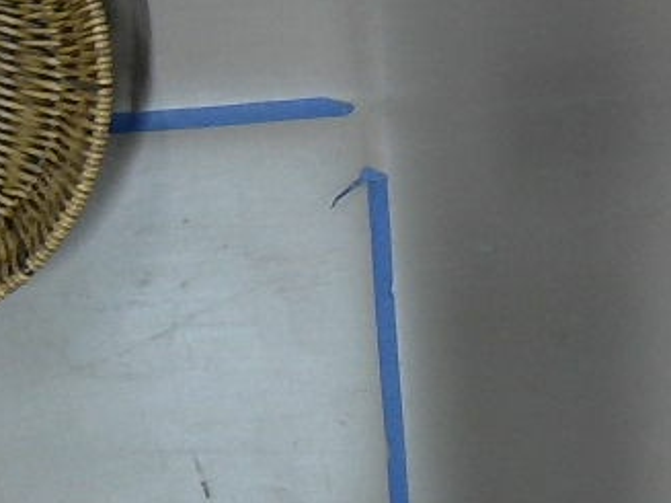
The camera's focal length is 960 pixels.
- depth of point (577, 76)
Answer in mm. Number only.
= 448
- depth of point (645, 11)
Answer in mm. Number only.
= 440
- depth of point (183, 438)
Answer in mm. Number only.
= 496
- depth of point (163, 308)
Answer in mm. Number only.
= 482
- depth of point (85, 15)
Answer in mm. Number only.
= 424
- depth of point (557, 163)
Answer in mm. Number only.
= 456
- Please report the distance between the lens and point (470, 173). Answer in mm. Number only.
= 460
